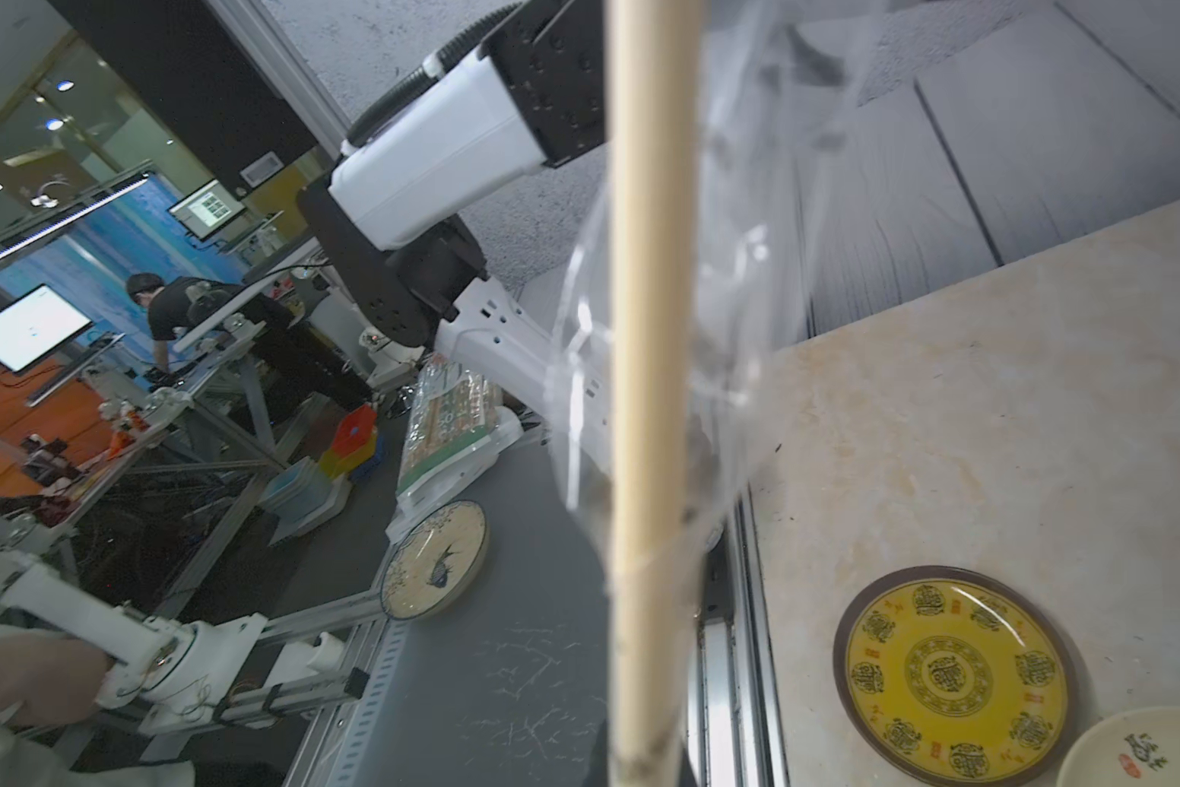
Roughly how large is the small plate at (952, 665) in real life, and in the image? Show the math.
True span ≈ 14.6 cm
Opposite edges: (896, 766), (1012, 592)
Span in pixels = √((1012 - 896)² + (766 - 592)²) = 209 px
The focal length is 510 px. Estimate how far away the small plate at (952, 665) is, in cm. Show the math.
Depth = focal length × true span / span in pixels = 510 × 14.6 / 209 = 35.6 cm
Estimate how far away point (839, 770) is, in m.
0.369
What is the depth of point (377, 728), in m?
0.589
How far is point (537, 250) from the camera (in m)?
0.669
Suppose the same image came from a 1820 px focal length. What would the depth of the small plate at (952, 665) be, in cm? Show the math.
Depth = focal length × true span / span in pixels = 1820 × 14.6 / 209 = 127.1 cm
